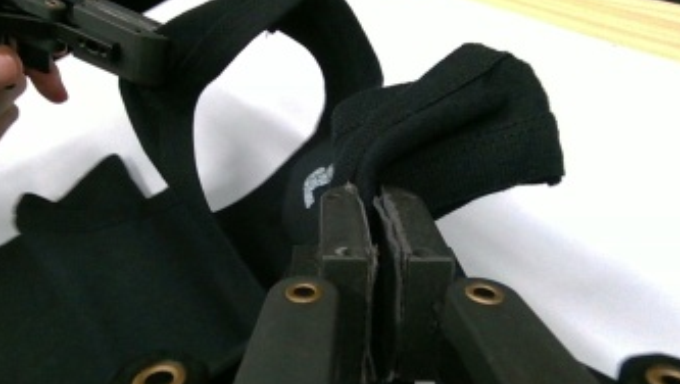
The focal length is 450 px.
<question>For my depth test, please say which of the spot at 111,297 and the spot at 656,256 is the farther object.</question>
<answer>spot at 111,297</answer>
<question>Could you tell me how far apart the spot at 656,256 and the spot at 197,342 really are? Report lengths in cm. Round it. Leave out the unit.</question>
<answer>21</answer>
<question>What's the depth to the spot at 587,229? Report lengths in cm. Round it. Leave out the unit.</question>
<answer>21</answer>
